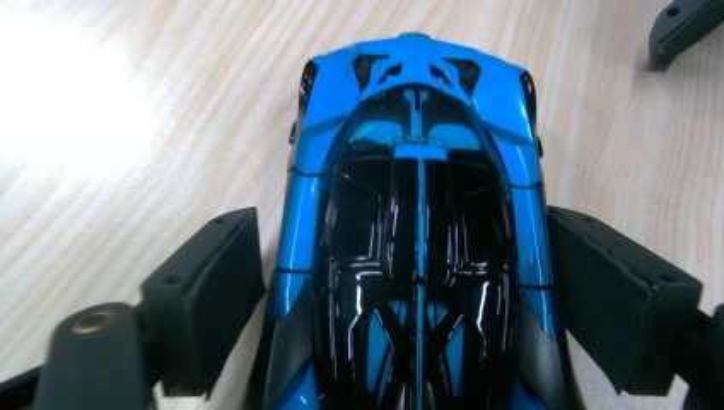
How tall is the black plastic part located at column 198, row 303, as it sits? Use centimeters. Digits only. 3.8
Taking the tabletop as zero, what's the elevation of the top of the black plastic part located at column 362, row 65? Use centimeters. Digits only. 2.6
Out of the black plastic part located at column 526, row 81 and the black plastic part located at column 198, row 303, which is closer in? black plastic part located at column 198, row 303
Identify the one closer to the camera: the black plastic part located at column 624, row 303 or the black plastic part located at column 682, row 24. black plastic part located at column 624, row 303
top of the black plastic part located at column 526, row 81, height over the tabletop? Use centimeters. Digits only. 2.5
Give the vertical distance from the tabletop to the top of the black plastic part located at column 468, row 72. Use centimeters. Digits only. 2.6
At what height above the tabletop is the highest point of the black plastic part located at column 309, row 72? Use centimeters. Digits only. 2.5
